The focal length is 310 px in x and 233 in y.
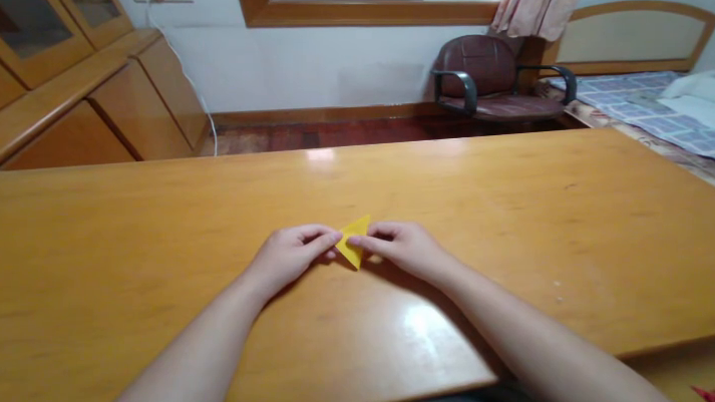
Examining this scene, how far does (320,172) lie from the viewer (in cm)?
60.5

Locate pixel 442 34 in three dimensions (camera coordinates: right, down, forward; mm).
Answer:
(459, -1184, 1492)

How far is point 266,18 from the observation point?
133.3 cm

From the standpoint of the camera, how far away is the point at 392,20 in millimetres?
1421

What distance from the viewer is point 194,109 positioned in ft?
5.264

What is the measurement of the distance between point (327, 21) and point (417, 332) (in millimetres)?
1741

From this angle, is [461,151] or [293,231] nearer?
[293,231]

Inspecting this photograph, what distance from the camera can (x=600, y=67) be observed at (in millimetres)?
1627

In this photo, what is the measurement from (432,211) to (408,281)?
0.154 metres

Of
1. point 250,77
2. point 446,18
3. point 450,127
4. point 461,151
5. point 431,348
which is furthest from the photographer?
point 450,127

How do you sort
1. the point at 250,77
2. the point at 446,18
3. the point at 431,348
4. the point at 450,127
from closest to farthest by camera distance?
1. the point at 431,348
2. the point at 446,18
3. the point at 250,77
4. the point at 450,127

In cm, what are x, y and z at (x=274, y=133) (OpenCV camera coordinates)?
(-51.6, -56.0, 189.8)

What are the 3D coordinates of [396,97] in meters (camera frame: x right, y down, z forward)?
(0.249, -0.865, 1.857)

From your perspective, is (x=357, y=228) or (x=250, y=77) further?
(x=250, y=77)

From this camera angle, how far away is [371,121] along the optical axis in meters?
1.905

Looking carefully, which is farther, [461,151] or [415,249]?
[461,151]

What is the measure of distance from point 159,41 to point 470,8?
1499 mm

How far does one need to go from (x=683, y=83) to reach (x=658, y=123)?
449 mm

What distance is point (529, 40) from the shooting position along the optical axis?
4.830 feet

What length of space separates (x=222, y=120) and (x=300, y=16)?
0.902 metres

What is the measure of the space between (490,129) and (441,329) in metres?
1.861

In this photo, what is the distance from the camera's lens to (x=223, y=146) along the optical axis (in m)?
1.758

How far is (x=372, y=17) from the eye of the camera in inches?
55.17
